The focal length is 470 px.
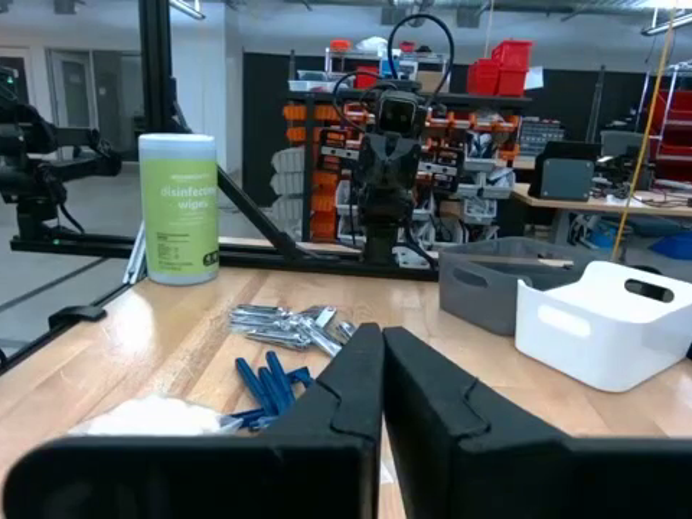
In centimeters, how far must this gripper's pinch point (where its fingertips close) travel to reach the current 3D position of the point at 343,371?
3.2

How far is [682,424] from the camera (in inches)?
16.77

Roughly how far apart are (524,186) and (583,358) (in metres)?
2.02

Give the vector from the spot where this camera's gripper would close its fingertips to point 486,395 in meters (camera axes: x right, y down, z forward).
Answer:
(0.013, 0.001, -0.040)

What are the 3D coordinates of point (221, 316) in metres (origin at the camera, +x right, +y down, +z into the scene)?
(-0.158, 0.072, 0.585)

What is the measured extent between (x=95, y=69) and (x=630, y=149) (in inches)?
190.03

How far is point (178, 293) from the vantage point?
647 mm

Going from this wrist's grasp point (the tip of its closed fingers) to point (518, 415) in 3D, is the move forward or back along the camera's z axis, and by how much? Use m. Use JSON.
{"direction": "back", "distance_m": 0.046}

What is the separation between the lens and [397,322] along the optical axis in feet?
1.99

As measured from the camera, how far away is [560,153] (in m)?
2.10

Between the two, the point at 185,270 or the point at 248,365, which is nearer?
the point at 248,365

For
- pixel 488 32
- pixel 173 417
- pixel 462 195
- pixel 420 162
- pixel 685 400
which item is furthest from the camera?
pixel 488 32

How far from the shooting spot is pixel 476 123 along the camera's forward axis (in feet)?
7.03

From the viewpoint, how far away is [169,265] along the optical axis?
664mm

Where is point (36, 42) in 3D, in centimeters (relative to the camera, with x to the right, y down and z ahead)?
(-310.9, -218.1, 456.3)

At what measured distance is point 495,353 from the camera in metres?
0.54

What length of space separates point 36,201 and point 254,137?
12.537 ft

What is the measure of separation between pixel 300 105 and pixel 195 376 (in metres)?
2.33

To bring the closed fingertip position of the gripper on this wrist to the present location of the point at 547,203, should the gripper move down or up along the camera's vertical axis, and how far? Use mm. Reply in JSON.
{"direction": "up", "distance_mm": 265}

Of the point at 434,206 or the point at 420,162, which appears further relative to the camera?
the point at 434,206

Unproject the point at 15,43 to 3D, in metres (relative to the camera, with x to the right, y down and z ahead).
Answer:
(-3.305, -2.152, 4.526)

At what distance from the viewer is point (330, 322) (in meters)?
0.58

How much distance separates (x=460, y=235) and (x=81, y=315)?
2054 millimetres

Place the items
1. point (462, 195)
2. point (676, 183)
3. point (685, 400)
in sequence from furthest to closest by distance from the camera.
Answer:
point (676, 183) → point (462, 195) → point (685, 400)

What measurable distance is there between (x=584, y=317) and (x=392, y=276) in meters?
0.34

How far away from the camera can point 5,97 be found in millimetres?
680
